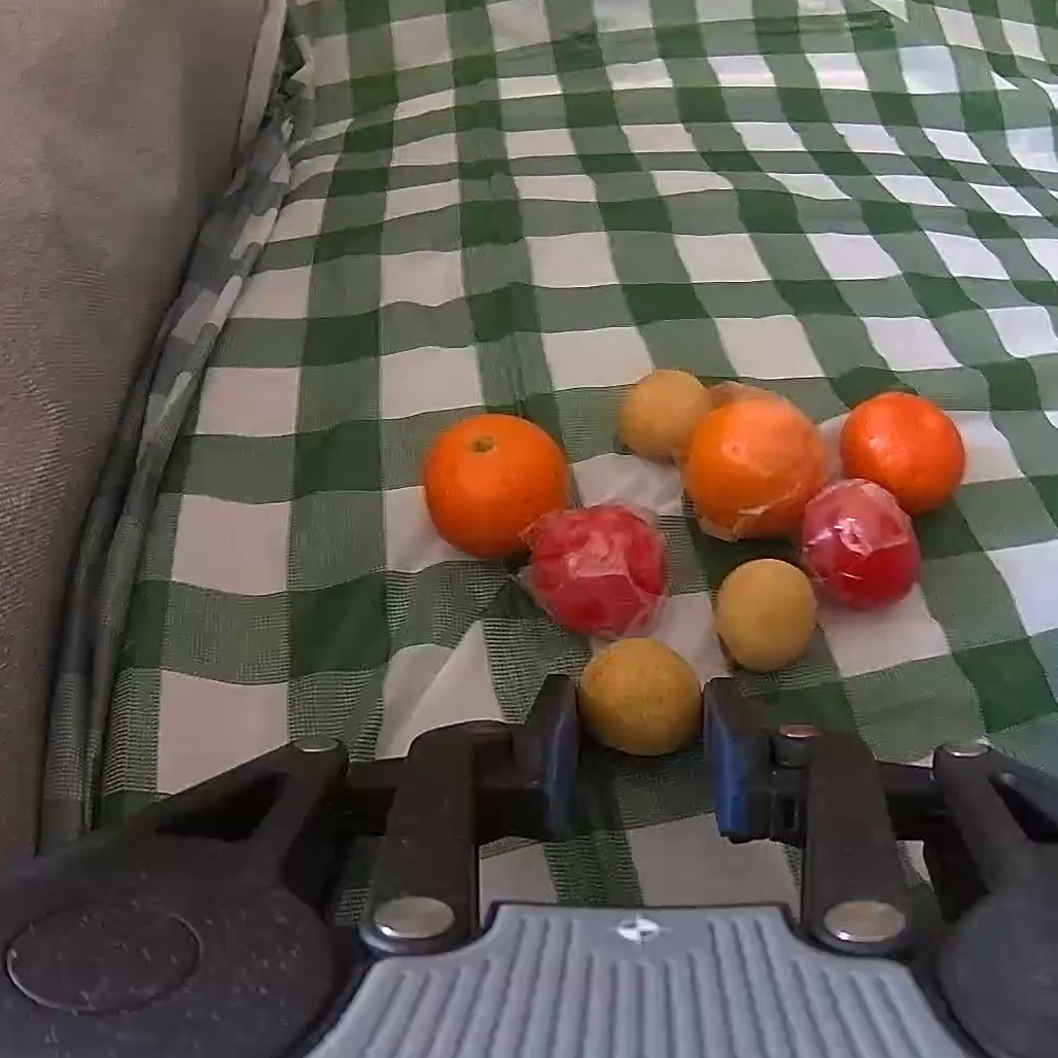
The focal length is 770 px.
- To bring the grey covered armrest seen at x=44, y=100 to the orange seen at x=496, y=471, is the motion to the right or to the left in the image?
= right
- From this view, does the orange seen at x=496, y=471 appear wider than 9cm?
= no
- Can you tell whether the golden-brown round fruit seen at x=639, y=690 is farther from the camera or closer to it than the green-and-white checked cloth seen at x=1056, y=133?
= closer
